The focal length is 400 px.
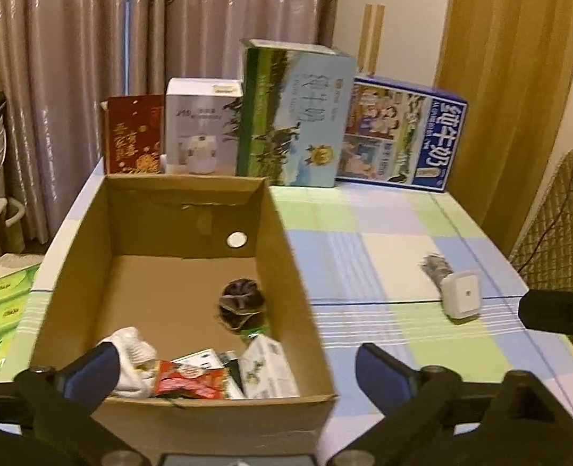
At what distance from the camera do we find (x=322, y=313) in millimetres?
511

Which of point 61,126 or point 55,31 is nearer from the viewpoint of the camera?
point 55,31

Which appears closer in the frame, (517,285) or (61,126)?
(517,285)

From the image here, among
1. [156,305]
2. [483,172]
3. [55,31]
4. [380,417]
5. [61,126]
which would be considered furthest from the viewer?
[61,126]

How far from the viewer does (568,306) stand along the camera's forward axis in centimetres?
13.8

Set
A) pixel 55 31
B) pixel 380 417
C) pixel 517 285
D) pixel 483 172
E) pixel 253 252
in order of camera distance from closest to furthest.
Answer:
1. pixel 380 417
2. pixel 253 252
3. pixel 517 285
4. pixel 483 172
5. pixel 55 31

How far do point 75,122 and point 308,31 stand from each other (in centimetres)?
105.8

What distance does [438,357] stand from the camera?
0.468 meters

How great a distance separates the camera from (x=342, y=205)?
2.518ft

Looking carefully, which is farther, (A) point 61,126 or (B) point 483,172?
(A) point 61,126

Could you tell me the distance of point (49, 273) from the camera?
48.3 centimetres

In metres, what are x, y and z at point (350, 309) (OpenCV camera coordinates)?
(0.087, 0.102, 0.526)

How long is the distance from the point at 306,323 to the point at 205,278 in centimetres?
24.1

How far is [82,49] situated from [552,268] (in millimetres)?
1837

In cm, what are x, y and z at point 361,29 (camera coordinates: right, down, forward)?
(27.3, -69.5, 122.2)

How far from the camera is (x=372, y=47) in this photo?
3.726ft

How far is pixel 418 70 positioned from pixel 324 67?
0.388 meters

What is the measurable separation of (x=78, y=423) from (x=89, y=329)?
37.1 centimetres

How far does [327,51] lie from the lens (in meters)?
0.692

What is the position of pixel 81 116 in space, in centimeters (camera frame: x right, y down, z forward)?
(-86.7, -51.5, 149.2)

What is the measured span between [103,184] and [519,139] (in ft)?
3.535

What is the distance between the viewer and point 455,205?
853mm

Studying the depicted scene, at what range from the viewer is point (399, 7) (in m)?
0.971
